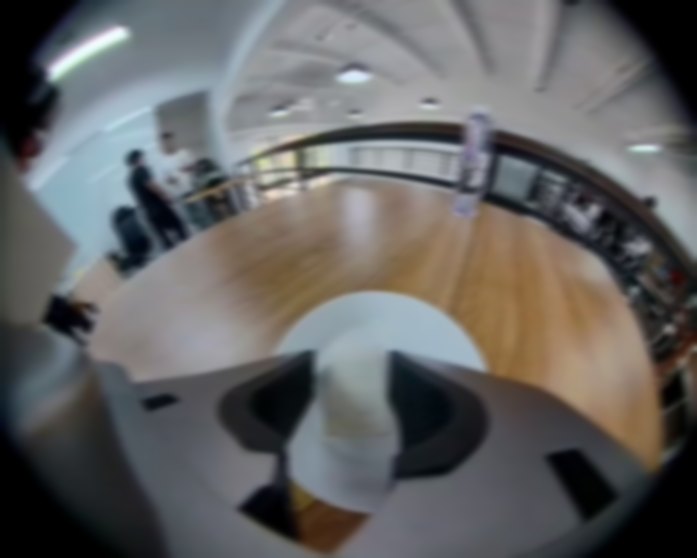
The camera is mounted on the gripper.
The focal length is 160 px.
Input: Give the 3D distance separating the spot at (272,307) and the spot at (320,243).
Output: 4.8 inches.
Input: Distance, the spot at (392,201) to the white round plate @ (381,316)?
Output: 13.1 inches.
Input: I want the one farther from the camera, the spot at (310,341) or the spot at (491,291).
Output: The spot at (491,291).
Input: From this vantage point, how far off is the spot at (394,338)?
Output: 4.6 inches.
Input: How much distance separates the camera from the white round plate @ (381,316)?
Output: 5.2 inches.
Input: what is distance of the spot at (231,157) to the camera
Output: 79.8 inches.
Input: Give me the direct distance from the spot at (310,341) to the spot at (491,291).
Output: 7.7 inches.
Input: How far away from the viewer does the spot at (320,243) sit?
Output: 9.5 inches.
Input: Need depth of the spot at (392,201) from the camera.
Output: 14.8 inches.
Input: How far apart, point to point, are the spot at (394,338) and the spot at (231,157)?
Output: 133.7 inches.
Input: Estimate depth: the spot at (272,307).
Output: 6.1 inches.
